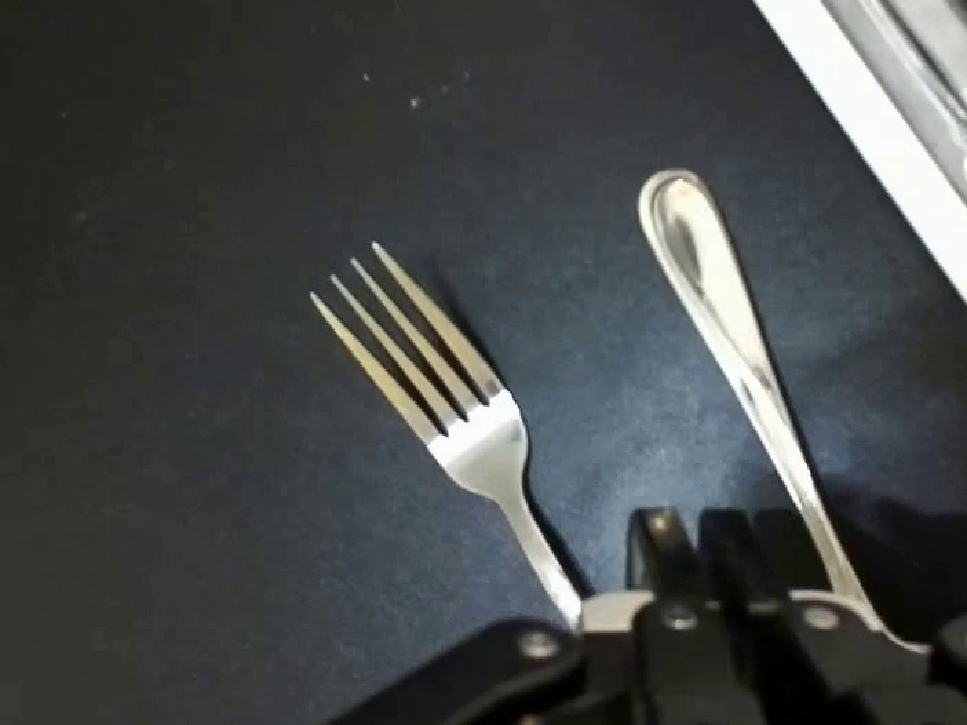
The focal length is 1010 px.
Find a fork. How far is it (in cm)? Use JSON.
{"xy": [460, 414], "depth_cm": 24.9}
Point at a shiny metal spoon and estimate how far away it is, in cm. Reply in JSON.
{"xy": [681, 218], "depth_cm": 23.2}
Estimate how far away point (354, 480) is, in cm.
26.1
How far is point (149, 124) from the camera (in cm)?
28.2
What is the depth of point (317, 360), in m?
0.265
